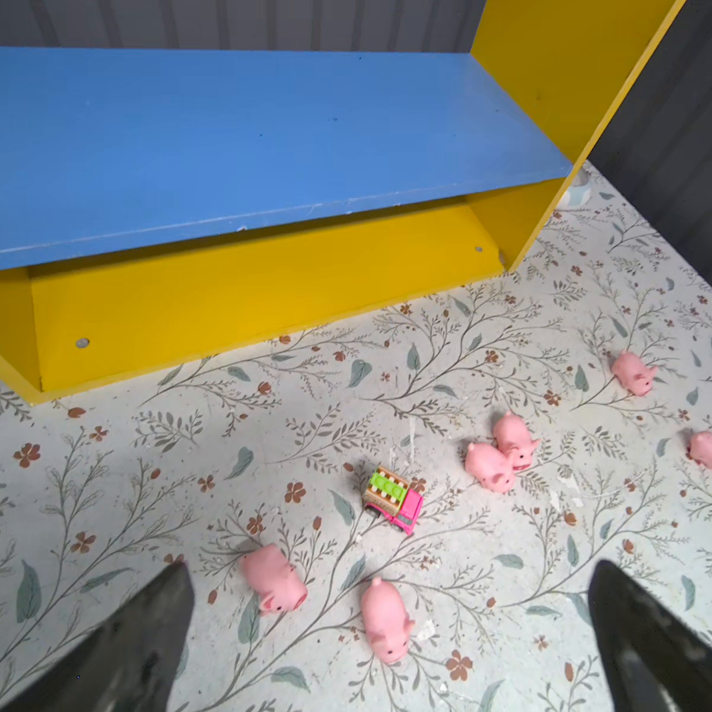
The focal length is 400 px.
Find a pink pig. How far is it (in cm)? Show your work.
Location: (387, 619)
Endpoints: (365, 630), (405, 609)
Apparent span = sqrt((405 - 365)^2 + (630 - 609)^2) = 45 px
Physical span ≈ 3.0 cm
Depth = focal length * physical span / apparent span = 400 * 3.0 / 45 = 26.7 cm
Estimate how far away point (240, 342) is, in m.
0.375
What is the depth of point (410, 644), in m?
0.289
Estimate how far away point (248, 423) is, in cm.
34.4
